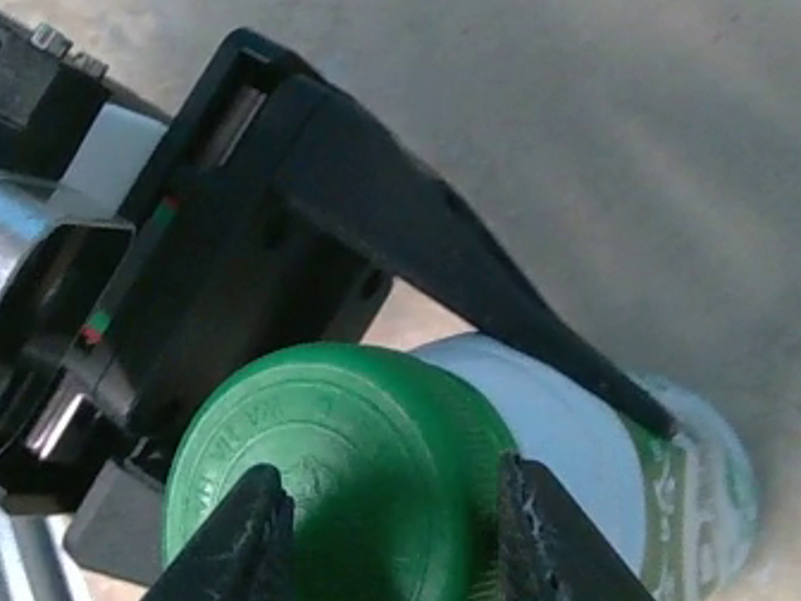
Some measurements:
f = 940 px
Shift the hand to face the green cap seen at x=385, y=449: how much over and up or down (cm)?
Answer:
left by 0.1 centimeters, then up by 0.4 centimeters
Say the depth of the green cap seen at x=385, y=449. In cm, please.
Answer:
9.8 centimeters
